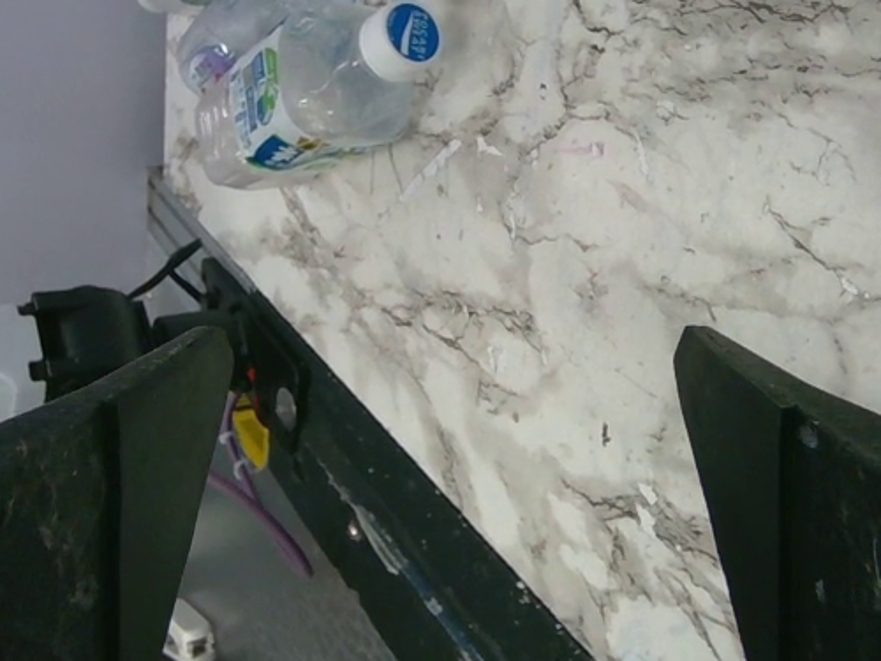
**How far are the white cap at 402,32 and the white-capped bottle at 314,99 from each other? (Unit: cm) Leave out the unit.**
5.3

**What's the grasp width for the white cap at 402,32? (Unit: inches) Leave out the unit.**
1.3

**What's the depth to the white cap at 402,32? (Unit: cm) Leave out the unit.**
30.7

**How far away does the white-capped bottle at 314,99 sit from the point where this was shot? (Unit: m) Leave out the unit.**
0.332

